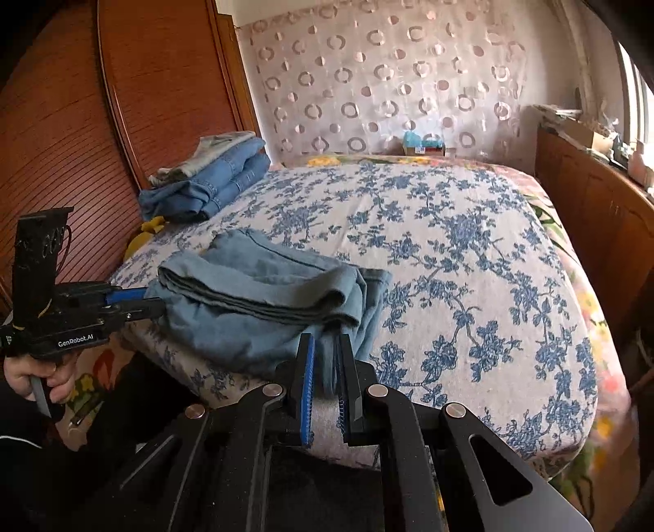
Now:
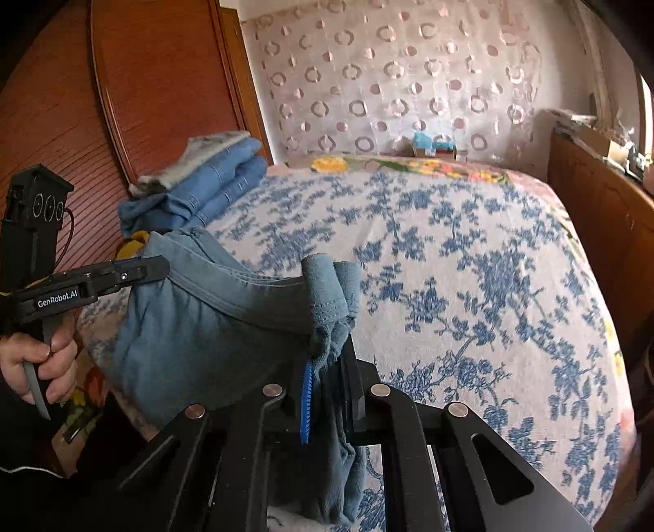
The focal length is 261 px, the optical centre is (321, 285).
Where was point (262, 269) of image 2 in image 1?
[274, 234]
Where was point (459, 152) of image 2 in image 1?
[448, 149]
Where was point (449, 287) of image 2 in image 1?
[421, 237]
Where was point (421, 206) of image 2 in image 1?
[402, 186]
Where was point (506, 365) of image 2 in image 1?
[468, 284]
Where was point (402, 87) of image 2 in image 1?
[392, 89]
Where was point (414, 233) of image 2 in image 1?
[395, 204]
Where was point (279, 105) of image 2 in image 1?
[274, 108]
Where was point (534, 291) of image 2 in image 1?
[493, 240]
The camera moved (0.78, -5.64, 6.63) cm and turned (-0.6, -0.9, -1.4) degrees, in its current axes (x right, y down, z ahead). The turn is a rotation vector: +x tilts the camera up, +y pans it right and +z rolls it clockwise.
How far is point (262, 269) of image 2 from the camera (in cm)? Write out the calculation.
In image 1: (274, 234)
Lens distortion: small
Corrected for the turn = (274, 234) rotated by (0.6, 0.9, 1.4) degrees = (279, 230)
Disparity in y = 230 − 269 = -39 px
Pixels from centre = 230 − 285 = -55 px
Depth = (focal length × move down − pixels from centre × move ahead) ÷ disparity = (261 × (-5.64) − (-55) × 6.63) ÷ (-39) = (-1472.04 − (-364.65)) ÷ (-39) = -1107.39 ÷ (-39) = 28.4 cm
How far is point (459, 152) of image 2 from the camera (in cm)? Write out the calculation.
In image 1: (448, 149)
Lens distortion: too large to triangulate
Depth by eye ≈ 158.2 cm
